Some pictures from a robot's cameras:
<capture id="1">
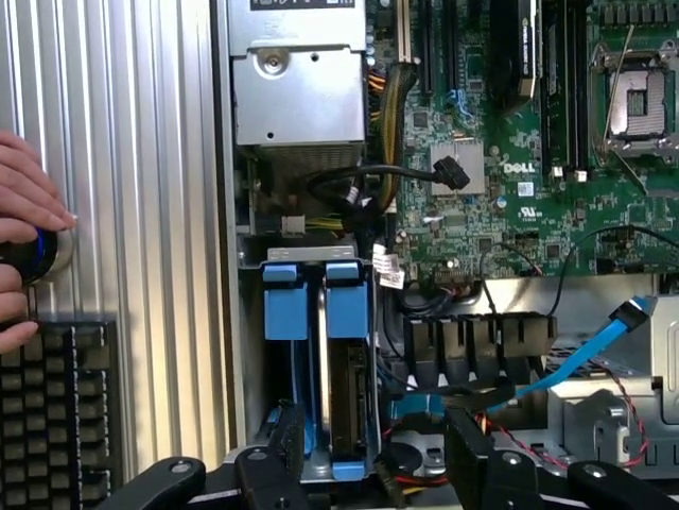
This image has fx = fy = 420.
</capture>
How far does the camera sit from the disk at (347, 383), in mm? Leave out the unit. 223
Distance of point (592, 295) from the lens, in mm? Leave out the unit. 367
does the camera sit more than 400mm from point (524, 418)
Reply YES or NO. NO.
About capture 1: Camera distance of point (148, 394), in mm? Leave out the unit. 375
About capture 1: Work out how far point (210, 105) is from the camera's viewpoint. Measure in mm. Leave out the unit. 369
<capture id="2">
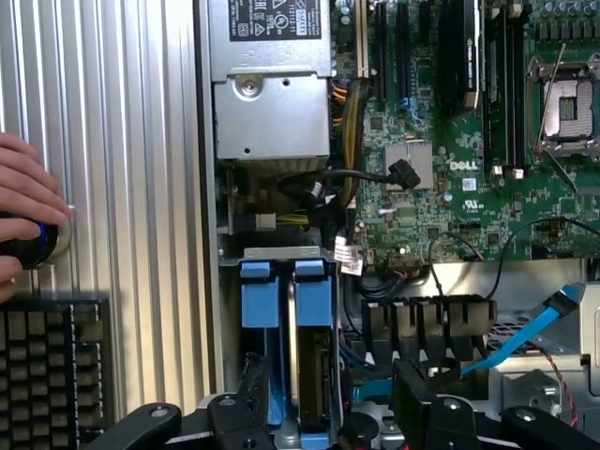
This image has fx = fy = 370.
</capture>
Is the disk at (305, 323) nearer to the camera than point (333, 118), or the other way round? disk at (305, 323)
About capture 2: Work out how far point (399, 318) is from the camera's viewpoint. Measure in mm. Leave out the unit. 282
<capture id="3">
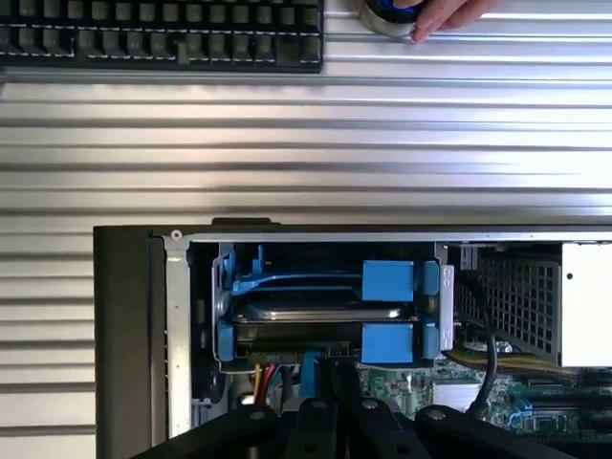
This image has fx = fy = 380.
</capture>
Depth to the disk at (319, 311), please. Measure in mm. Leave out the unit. 198
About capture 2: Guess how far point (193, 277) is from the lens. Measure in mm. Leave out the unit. 376
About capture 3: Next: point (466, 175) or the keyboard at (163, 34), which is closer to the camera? keyboard at (163, 34)
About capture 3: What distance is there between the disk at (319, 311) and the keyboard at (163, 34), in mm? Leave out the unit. 260
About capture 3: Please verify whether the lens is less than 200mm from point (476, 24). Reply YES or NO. NO.
